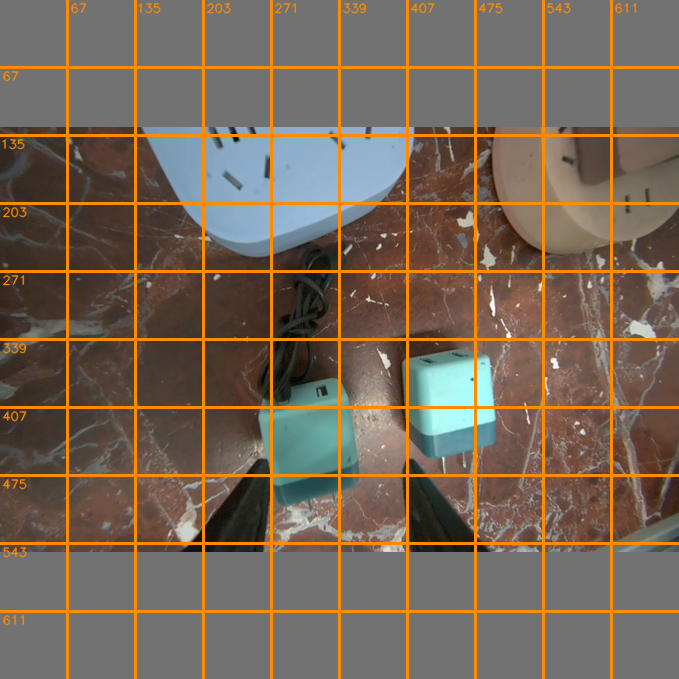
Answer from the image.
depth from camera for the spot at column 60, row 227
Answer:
10.5 cm
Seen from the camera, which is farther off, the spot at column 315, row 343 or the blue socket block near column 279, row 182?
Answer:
the spot at column 315, row 343
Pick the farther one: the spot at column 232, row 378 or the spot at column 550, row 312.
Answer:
the spot at column 550, row 312
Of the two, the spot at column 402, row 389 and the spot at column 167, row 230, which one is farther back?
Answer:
the spot at column 402, row 389
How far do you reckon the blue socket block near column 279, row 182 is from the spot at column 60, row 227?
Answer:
10.2 cm
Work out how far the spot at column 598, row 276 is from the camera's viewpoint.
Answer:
15.5 cm
